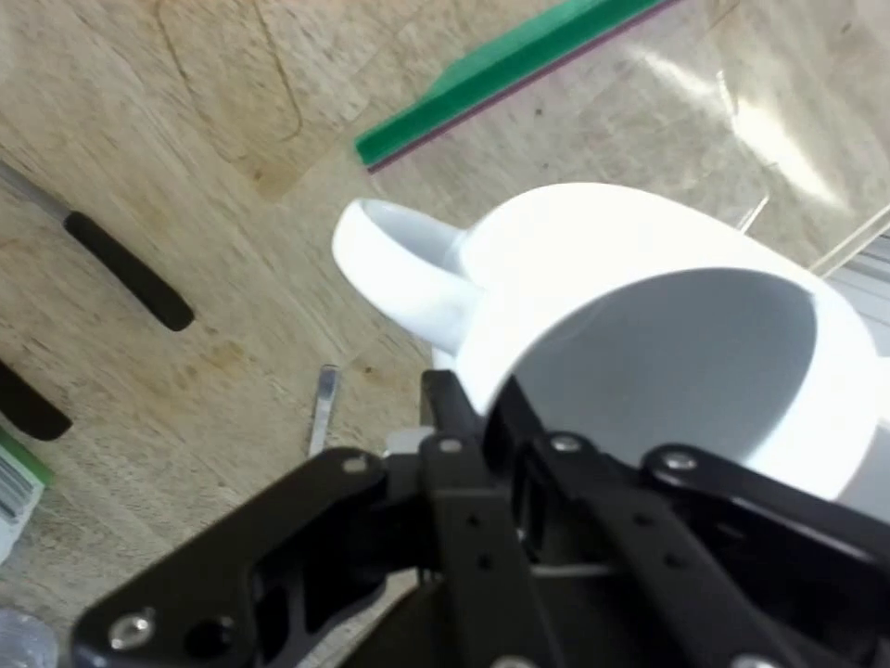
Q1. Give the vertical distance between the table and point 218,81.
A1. 0.0 cm

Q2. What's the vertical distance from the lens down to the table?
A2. 31.9 cm

